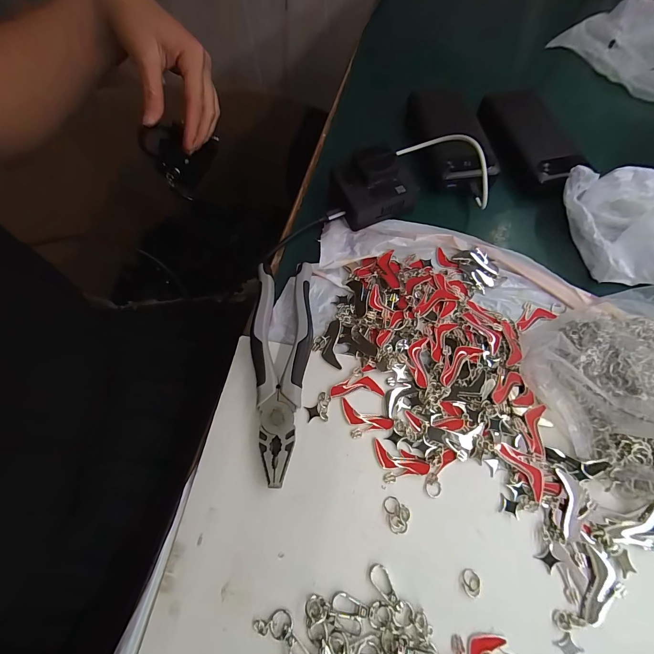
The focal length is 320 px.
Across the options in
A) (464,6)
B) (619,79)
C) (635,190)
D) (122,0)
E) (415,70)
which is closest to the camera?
(122,0)

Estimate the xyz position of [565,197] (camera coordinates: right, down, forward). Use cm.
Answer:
(24.6, -13.3, 33.3)

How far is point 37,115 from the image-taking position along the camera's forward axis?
34.2cm

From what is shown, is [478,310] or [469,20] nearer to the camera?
[478,310]

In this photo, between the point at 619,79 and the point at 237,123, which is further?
the point at 237,123

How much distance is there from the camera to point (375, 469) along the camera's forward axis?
0.26m

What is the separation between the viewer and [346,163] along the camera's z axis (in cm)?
34.0

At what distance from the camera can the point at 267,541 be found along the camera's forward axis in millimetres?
242

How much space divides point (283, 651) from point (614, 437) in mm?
279

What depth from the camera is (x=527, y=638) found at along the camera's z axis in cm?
21.7

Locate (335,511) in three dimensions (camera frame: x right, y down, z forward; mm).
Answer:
(7, 142, 249)

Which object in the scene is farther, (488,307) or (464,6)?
(464,6)

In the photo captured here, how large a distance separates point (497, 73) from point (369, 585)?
3.241 ft

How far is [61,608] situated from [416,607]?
0.988 ft

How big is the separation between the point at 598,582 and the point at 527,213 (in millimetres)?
341

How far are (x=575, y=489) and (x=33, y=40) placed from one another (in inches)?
24.09

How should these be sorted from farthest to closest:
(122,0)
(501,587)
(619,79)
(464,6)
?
(464,6), (619,79), (122,0), (501,587)

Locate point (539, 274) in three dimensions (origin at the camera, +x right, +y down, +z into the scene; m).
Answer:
(0.214, -0.053, 0.325)

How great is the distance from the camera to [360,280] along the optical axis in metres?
0.33

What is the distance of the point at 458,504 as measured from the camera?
9.84 inches

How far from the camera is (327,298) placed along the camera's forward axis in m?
0.33

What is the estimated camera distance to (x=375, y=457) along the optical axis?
26.4cm

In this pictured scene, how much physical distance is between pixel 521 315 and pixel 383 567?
0.25m
